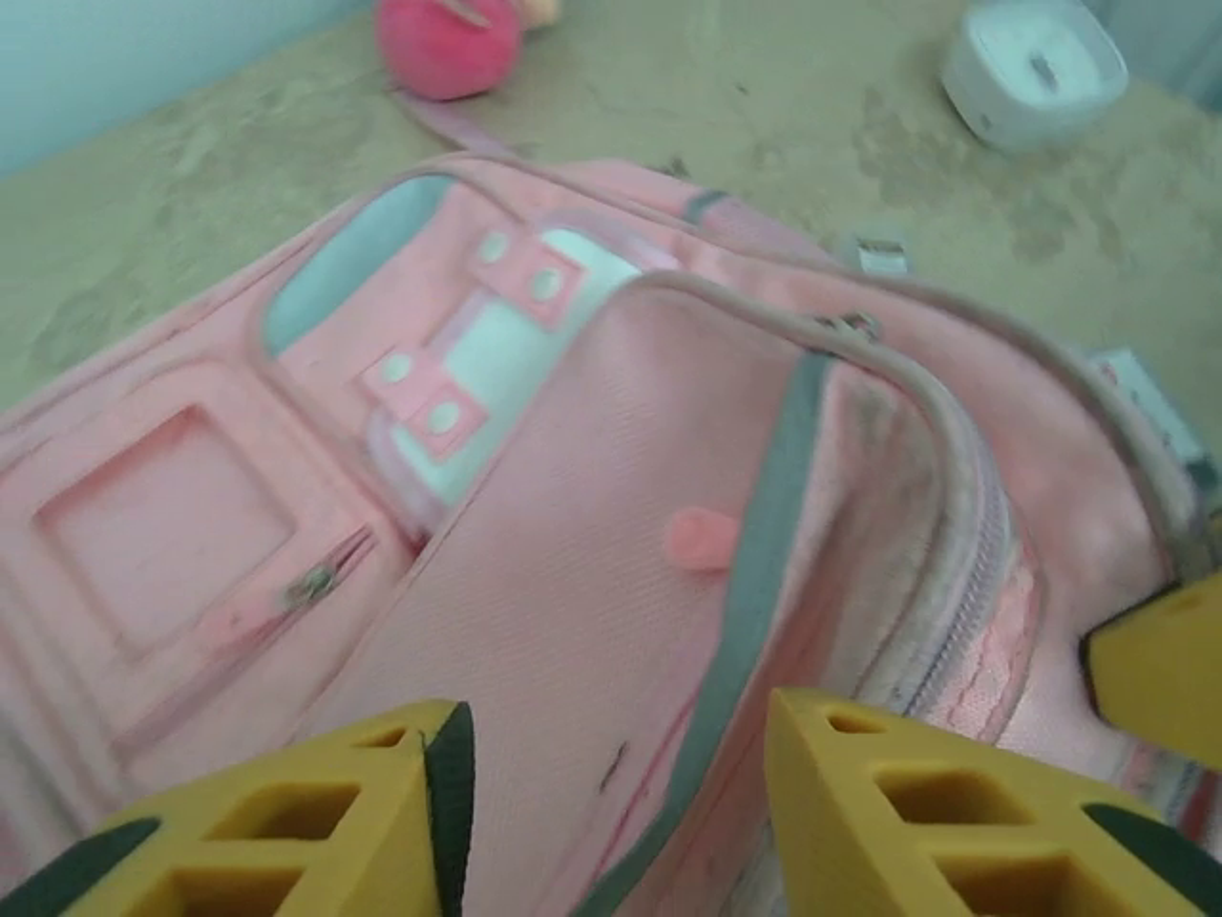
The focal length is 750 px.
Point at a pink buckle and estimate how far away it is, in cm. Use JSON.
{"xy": [417, 390], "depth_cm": 28.3}
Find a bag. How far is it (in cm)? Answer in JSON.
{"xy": [440, 449], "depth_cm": 27.1}
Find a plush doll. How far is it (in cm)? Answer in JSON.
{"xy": [447, 48], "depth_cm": 44.0}
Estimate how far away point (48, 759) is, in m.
0.232
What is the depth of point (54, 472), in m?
0.274
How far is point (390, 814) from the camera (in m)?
0.065
